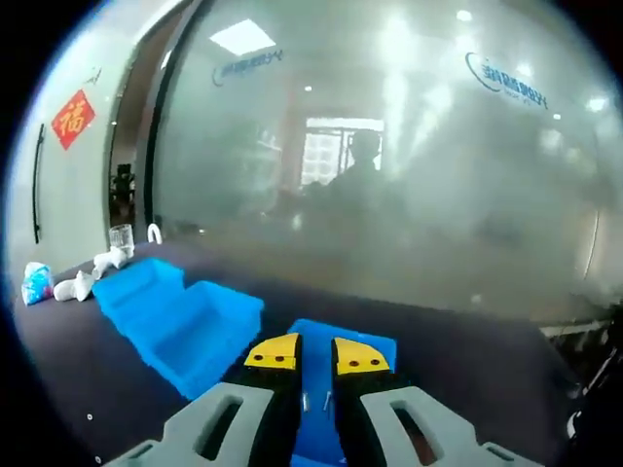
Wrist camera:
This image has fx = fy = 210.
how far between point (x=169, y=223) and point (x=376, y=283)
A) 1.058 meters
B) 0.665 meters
B)
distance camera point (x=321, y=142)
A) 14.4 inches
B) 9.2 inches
A)
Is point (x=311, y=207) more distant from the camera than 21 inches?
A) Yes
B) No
B)
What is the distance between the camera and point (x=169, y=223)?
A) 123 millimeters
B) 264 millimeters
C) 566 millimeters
C)
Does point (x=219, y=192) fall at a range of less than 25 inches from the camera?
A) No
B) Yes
B)
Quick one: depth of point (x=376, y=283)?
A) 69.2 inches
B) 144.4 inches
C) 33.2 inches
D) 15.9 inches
D)
